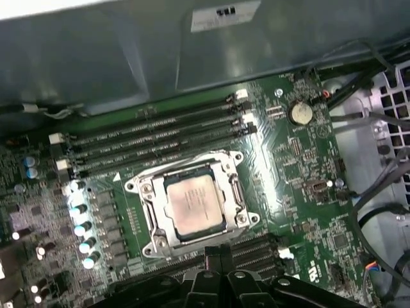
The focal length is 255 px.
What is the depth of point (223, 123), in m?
0.218
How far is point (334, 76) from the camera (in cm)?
25.5
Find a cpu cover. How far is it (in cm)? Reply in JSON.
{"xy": [234, 190], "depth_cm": 21.6}
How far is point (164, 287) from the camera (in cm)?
10.0
